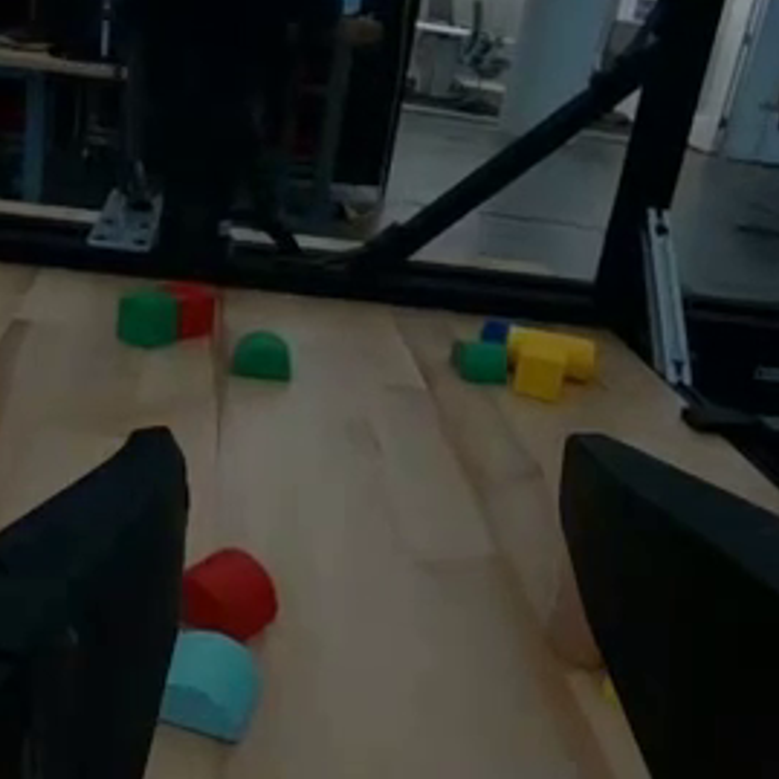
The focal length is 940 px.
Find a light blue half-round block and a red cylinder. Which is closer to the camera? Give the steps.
Light blue half-round block: at (212, 690), depth ≈ 31.4 cm
Red cylinder: at (230, 600), depth ≈ 36.1 cm
Depths: 31.4 < 36.1
Closer: light blue half-round block
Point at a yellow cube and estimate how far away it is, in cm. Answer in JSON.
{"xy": [540, 372], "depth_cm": 64.5}
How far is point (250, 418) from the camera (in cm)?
54.4
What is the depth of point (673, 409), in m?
0.648
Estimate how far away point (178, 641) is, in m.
0.331
